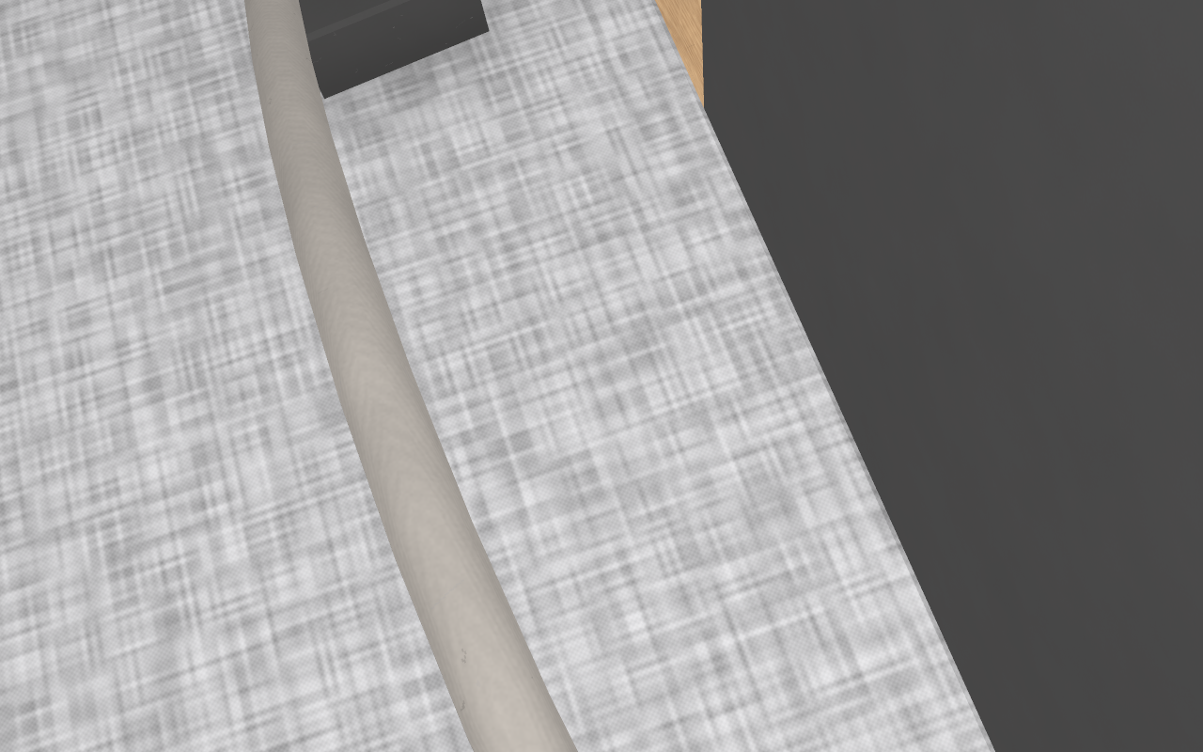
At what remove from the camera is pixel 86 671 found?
16.65 inches

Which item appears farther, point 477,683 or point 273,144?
point 273,144

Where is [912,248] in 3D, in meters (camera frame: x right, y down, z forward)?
(0.143, -0.059, 0.554)

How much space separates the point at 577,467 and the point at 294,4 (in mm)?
213

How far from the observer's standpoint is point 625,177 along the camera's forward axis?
483mm

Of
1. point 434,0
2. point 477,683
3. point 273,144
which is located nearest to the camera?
point 477,683

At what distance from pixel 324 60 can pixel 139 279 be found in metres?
0.116

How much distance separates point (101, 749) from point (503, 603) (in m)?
0.309

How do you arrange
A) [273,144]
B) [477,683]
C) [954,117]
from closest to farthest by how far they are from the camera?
[477,683], [273,144], [954,117]

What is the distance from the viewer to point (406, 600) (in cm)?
42.2

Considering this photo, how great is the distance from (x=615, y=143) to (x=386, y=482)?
1.108 ft

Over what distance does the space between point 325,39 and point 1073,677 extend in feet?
1.383

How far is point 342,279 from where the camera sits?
0.195 meters

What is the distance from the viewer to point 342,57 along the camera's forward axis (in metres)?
0.494

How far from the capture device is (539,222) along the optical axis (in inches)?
18.82

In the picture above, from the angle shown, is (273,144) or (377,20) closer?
(273,144)

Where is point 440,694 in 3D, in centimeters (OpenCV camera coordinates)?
(-5.5, 10.8, 40.8)

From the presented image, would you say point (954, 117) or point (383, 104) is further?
point (383, 104)

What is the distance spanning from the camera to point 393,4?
48.1 cm

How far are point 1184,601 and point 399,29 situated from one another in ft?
1.196

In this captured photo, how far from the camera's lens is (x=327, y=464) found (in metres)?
0.445

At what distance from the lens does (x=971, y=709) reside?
390 mm

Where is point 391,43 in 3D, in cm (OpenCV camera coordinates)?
(-8.7, -13.8, 49.8)
